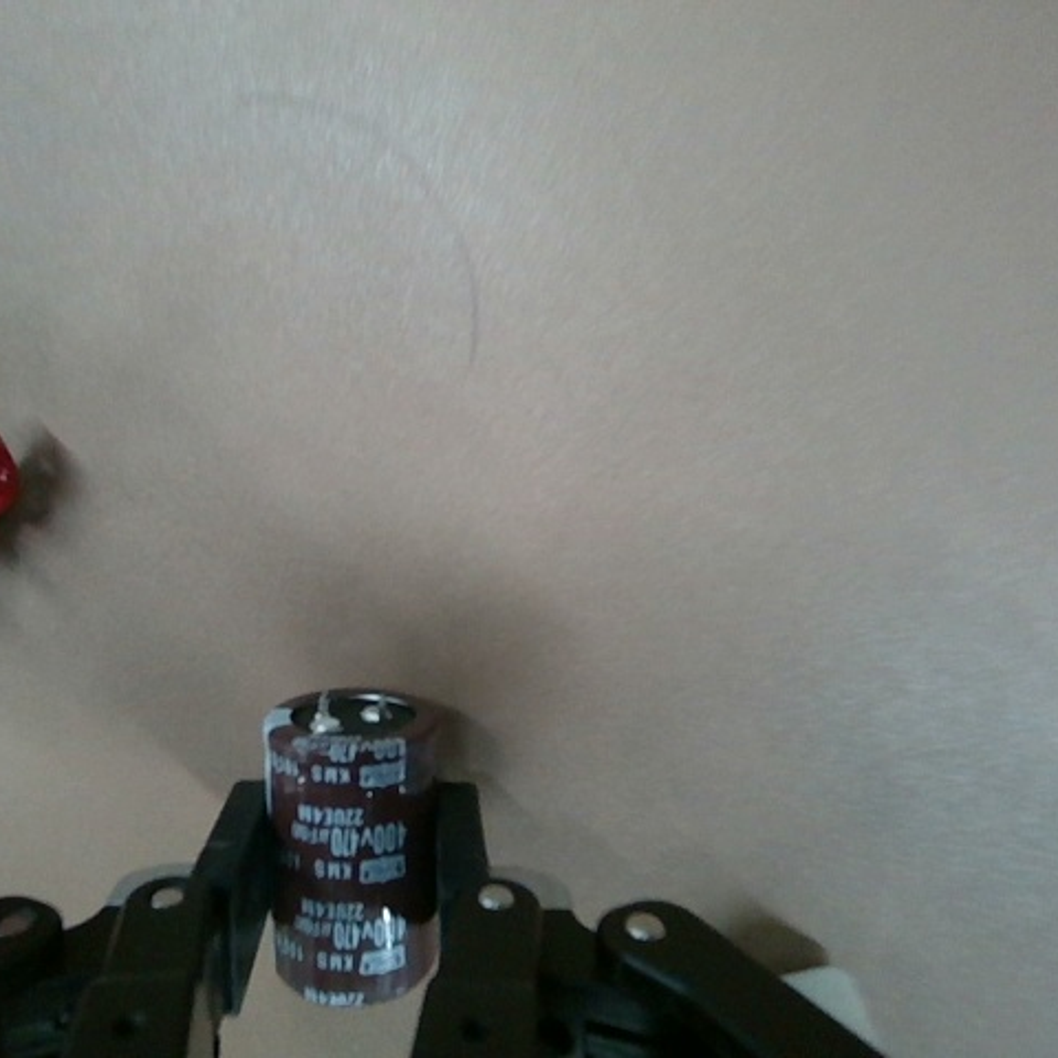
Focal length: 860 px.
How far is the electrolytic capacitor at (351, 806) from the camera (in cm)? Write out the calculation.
Physical span ≈ 5.3 cm
Edge pixels: (348, 1006), (354, 691)
Span in the image = √((354 - 348)² + (1006 - 691)²) = 315 px
Distance from the camera = focal length × physical span / span in the image = 860 × 5.3 / 315 = 14.5 cm
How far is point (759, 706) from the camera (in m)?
0.154
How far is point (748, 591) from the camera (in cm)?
15.1
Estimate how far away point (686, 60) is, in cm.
14.1
